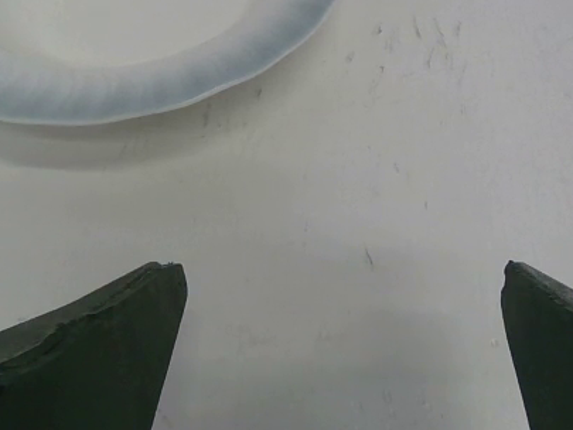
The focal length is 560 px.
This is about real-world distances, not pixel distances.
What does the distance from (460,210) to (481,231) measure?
0.040ft

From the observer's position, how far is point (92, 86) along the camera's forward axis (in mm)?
208

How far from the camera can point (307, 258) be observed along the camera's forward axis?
21.3cm

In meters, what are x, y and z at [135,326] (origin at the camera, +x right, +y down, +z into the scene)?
(-0.032, 0.024, 0.123)

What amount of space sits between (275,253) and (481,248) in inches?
3.16

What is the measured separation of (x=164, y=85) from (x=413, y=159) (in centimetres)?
10.4

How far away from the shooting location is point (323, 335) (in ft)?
0.651

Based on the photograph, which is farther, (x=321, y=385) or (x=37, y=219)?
(x=37, y=219)

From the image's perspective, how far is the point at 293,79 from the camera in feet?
0.835

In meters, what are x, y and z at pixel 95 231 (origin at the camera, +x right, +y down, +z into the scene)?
(-0.074, 0.006, 0.222)

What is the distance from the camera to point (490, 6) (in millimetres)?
273

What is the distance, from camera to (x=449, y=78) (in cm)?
25.2

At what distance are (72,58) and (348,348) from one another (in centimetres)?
17.7

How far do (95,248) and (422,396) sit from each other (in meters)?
0.133

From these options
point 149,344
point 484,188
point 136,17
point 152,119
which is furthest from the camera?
point 136,17

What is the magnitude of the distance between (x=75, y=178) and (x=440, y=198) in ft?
0.489

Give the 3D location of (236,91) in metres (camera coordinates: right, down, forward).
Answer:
(-0.022, -0.056, 0.253)

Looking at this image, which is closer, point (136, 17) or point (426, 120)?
point (426, 120)

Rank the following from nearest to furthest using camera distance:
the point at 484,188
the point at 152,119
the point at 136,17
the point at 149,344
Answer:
the point at 149,344 → the point at 484,188 → the point at 152,119 → the point at 136,17

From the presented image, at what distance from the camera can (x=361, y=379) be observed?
19.0 cm

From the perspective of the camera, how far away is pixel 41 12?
266 mm

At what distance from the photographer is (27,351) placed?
0.296ft

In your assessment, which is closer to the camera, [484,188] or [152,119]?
[484,188]
